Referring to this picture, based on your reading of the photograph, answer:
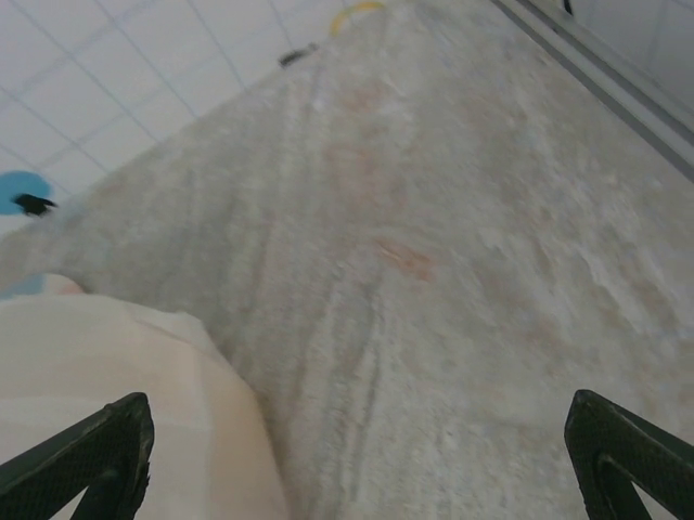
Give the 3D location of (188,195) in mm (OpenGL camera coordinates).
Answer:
(-169, 67, -438)

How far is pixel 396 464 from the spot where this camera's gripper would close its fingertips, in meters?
0.181

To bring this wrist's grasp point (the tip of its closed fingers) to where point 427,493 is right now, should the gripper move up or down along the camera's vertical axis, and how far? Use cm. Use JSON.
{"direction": "down", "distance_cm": 9.8}

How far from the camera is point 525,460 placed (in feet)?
0.751

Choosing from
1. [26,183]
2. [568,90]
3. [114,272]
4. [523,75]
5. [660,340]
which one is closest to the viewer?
[660,340]

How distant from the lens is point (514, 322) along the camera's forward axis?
0.864 ft

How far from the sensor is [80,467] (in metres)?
0.071

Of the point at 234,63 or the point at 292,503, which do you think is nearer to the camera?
the point at 292,503

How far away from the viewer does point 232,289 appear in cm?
35.9

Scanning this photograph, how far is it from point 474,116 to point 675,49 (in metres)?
0.149

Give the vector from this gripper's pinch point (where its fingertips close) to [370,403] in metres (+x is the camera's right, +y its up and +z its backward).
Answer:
(0.010, -0.058, -0.179)

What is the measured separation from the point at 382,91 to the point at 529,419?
30.7 centimetres

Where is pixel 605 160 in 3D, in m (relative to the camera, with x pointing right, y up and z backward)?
(0.174, 0.068, -0.288)

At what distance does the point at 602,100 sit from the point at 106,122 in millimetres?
510

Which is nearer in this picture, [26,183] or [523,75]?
[523,75]

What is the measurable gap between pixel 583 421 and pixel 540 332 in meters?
0.180

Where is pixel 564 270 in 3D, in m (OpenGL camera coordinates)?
(0.134, -0.006, -0.266)

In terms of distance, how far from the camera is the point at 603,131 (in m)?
0.298

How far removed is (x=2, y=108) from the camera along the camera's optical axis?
1.463ft

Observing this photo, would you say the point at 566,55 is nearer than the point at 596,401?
No

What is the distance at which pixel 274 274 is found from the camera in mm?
349

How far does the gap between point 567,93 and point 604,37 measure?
4.41 inches

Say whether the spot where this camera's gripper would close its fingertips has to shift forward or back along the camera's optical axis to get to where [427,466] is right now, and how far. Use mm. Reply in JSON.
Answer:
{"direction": "forward", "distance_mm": 150}

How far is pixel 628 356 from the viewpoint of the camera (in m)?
0.233

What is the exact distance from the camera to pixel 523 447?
0.761 feet

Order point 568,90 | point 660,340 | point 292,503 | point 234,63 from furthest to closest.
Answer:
point 234,63
point 568,90
point 292,503
point 660,340

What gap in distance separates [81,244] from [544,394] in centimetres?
48.2
